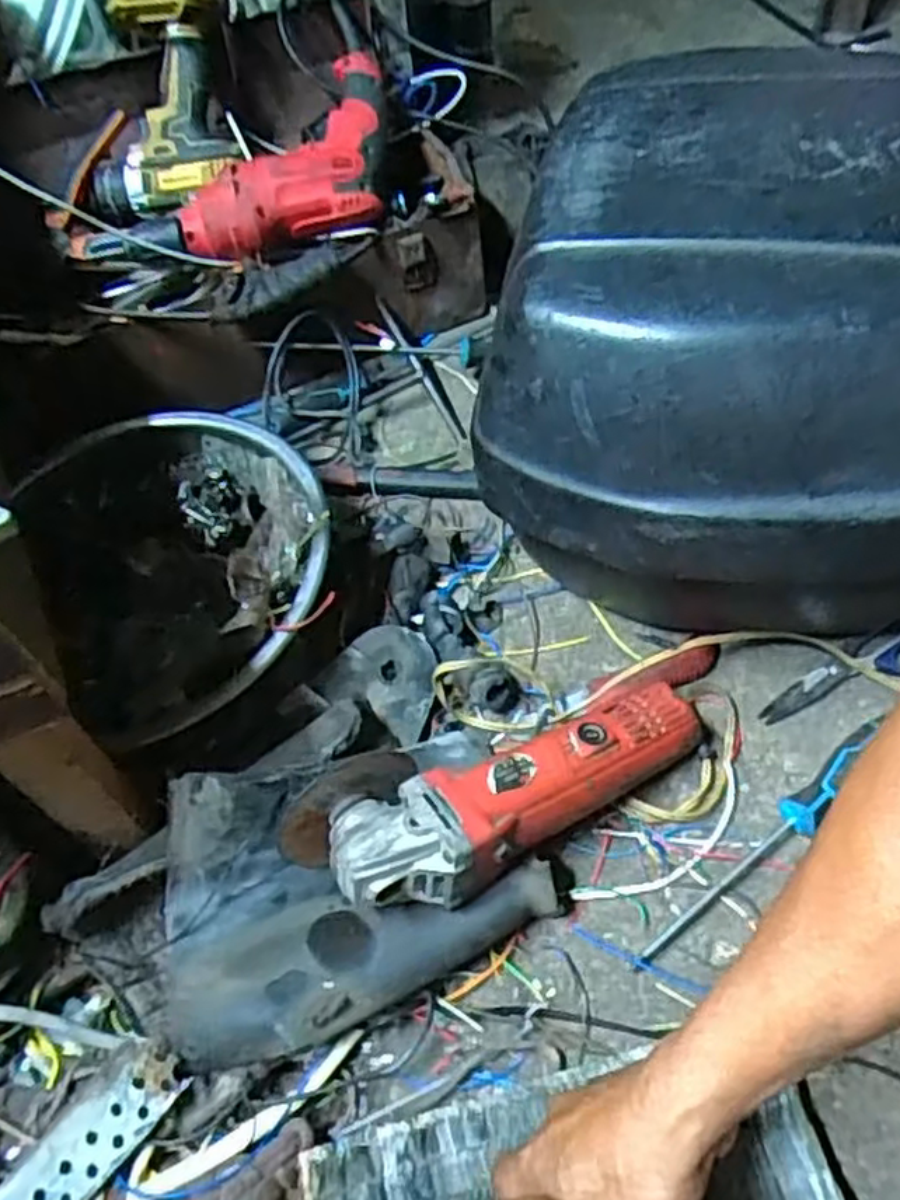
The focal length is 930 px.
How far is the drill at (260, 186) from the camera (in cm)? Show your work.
Edges: (148, 242), (373, 55)
Physical size ≈ 26.2 cm
Size in pixels = √((373 − 148)² + (242 − 55)²) = 293 px
Distance from the camera = focal length × physical size / size in pixels = 930 × 26.2 / 293 = 83.2 cm
